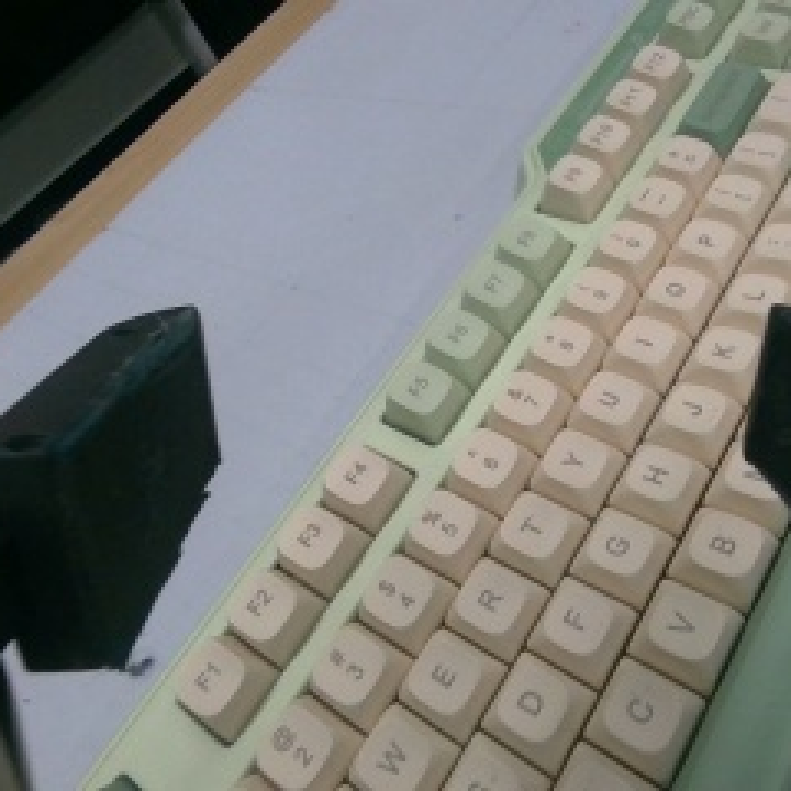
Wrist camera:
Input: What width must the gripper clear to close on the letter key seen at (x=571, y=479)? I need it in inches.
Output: 0.7in.
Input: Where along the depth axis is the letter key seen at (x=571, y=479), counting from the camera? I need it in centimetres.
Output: 16.7cm.
